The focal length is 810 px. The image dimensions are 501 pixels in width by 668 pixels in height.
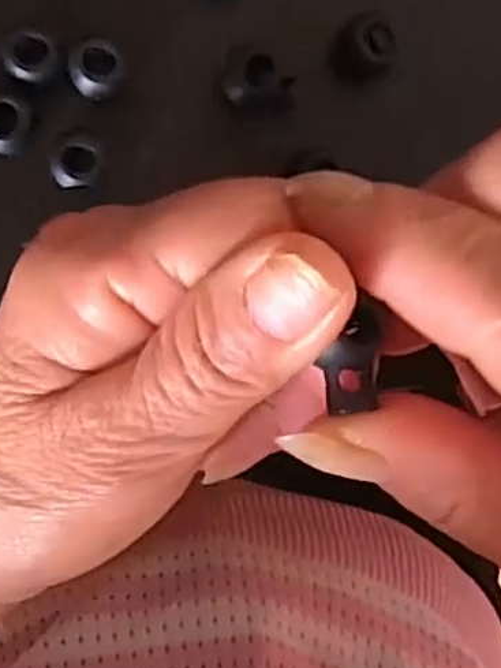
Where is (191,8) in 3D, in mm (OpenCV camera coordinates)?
(-16, -87, 220)

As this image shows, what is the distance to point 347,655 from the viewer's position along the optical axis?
306 millimetres

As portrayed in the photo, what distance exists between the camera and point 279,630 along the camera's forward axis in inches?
11.42

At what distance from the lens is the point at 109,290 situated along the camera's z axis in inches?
5.67

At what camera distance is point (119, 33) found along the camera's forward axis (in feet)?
0.711

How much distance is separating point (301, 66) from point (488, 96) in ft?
0.189

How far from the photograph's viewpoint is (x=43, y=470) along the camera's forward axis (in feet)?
0.489

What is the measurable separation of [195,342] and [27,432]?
0.124 ft

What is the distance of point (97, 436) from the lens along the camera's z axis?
14.5 cm

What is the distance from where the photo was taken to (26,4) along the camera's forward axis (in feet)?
0.678

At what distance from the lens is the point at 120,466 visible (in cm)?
14.7

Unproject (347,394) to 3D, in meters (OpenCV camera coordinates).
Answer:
(0.017, 0.011, 0.145)

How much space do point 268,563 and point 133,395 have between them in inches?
7.51

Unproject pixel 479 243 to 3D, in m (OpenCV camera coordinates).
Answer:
(0.036, -0.014, 0.130)

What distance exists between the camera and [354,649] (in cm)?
30.8

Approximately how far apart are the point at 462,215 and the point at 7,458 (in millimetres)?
93
